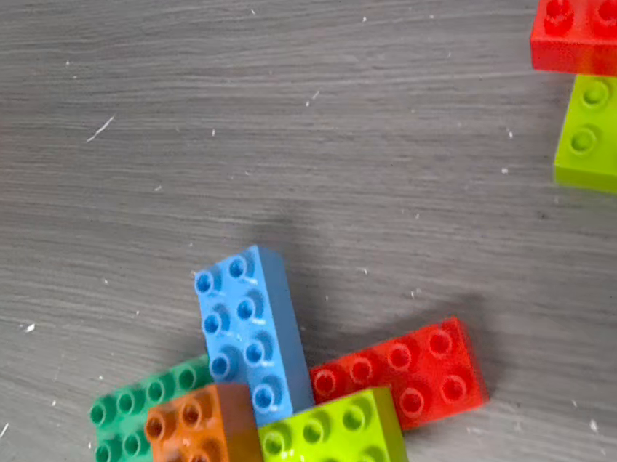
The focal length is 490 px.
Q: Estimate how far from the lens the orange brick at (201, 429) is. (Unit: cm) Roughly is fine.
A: around 17cm
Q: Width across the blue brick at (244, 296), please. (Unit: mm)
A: around 37mm
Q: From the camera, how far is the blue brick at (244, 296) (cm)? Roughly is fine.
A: around 19cm
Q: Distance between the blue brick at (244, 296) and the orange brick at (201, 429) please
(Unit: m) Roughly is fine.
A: around 0.05m
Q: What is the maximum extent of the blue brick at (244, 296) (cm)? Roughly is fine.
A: around 6cm
